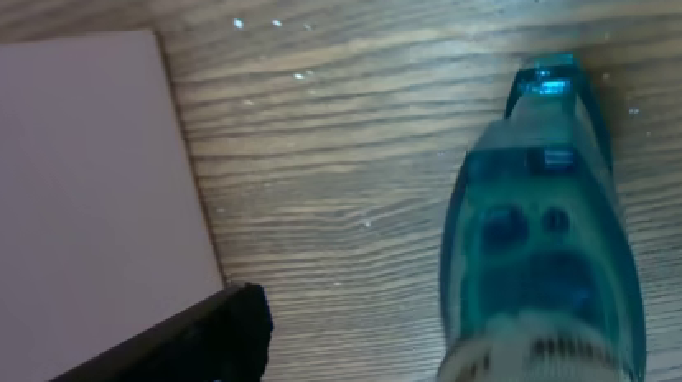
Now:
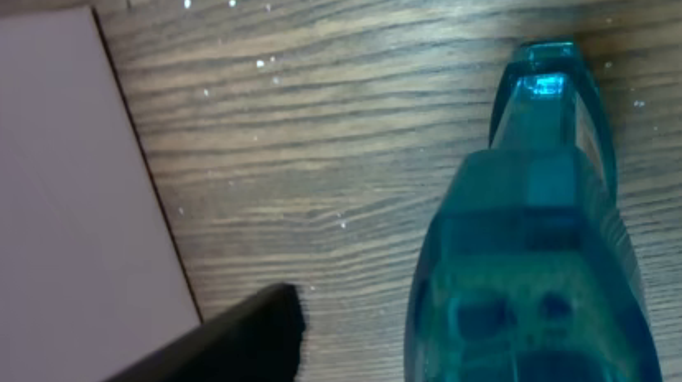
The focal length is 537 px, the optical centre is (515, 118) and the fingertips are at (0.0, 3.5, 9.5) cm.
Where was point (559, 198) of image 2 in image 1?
[559, 138]
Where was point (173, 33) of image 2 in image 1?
[224, 50]
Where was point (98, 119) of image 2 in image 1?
[154, 125]
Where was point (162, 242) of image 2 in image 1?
[202, 239]
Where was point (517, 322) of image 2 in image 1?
[528, 230]
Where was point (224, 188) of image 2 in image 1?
[261, 190]
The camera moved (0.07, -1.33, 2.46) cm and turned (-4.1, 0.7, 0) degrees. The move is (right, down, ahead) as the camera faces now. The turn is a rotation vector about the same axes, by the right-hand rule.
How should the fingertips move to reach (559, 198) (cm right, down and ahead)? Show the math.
In image 1: (559, 138)
Lens distortion: small
Corrected for the turn = (559, 138) rotated by (4.1, -0.7, 0) degrees = (552, 100)
Disparity in y = 100 - 198 = -98 px
Pixels from centre = 100 - 118 = -18 px
Depth = (focal length * move down - pixels from centre * move ahead) / disparity = (537 * (-1.33) - (-18) * 2.46) / (-98) = (-714.21 - (-44.28)) / (-98) = -669.93 / (-98) = 6.8 cm
Right of the camera = (x - centre x) * depth / focal length = (559 - 515) * 6.8 / 537 = 0.6 cm
Down from the camera = (y - centre y) * depth / focal length = (198 - 118) * 6.8 / 537 = 1.0 cm
From the fingertips = (right, down, depth) - fingertips = (0.6, 1.0, 6.8) - (0.0, 3.5, 9.5) = (0.6, -2.5, -2.7) cm
Between the fingers? no
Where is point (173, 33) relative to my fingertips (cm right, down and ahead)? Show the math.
In image 1: (224, 50)
Lens distortion: small
Corrected for the turn = (224, 50) rotated by (4.1, -0.7, 0) degrees = (212, 10)
Disparity in x = 212 - 173 = 39 px
Pixels from centre = 212 - 515 = -303 px
Depth = (focal length * move right - pixels from centre * move ahead) / disparity = (537 * 0.07 - (-303) * 2.46) / 39 = (37.59 - (-745.38)) / 39 = 782.97 / 39 = 20.1 cm
Right of the camera: about -13.0 cm
Down from the camera: about -3.2 cm
From the fingertips = (right, down, depth) - fingertips = (-13.0, -3.2, 20.1) - (0.0, 3.5, 9.5) = (-13.0, -6.7, 10.6) cm
Between the fingers? no
